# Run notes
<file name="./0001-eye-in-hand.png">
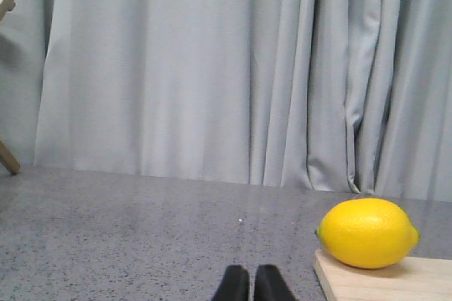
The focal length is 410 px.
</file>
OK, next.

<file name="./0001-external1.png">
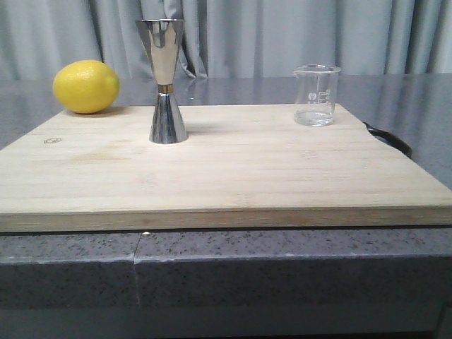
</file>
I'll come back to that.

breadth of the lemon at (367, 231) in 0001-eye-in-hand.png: 7.5 centimetres
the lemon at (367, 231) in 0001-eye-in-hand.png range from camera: 37.2 centimetres
